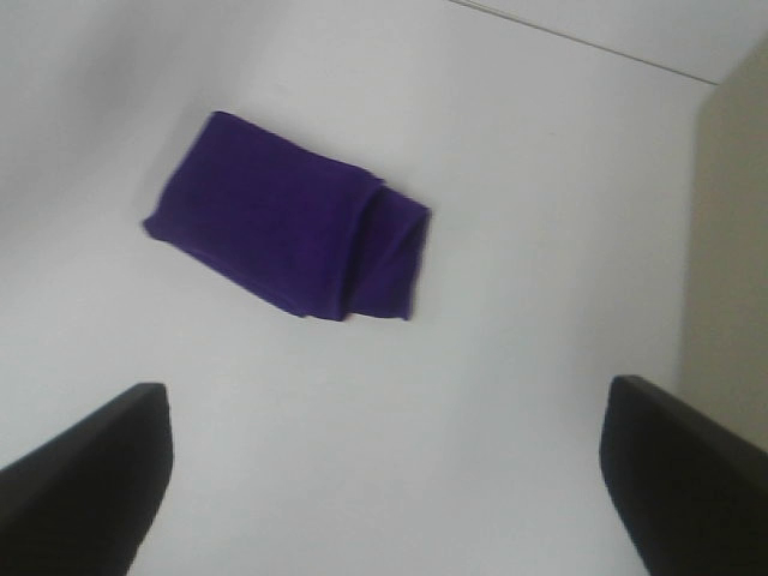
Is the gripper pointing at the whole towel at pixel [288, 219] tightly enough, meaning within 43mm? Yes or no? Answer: No
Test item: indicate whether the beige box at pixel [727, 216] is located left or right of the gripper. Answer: Right
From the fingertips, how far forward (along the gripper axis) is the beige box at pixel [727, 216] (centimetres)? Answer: About 28.7cm
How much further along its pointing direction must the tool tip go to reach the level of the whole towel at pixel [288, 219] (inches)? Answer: About 13.3in
